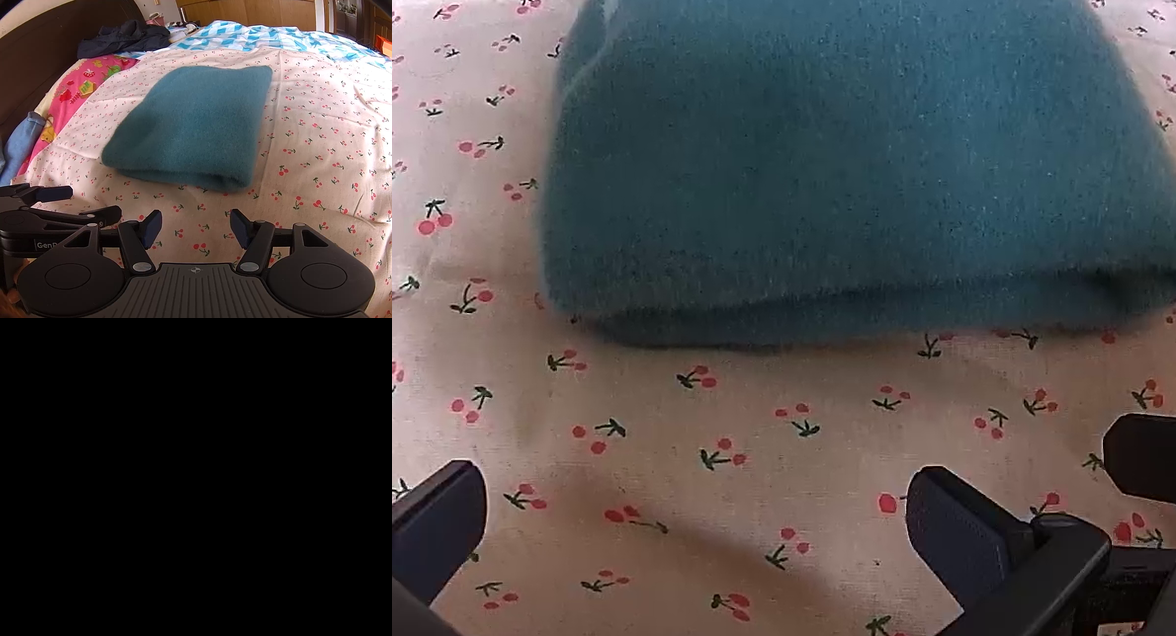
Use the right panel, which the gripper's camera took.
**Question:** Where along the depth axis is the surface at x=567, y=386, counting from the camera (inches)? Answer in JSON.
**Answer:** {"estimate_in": 8}

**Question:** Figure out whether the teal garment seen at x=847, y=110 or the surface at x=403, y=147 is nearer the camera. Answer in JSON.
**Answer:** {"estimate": "teal garment seen at x=847, y=110"}

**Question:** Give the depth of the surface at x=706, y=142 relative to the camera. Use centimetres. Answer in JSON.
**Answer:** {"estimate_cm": 21}

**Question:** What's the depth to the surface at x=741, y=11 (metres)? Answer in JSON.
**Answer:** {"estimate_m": 0.24}

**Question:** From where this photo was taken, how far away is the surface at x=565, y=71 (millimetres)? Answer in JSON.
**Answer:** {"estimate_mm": 278}

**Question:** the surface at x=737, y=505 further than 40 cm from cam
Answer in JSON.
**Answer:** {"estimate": false}

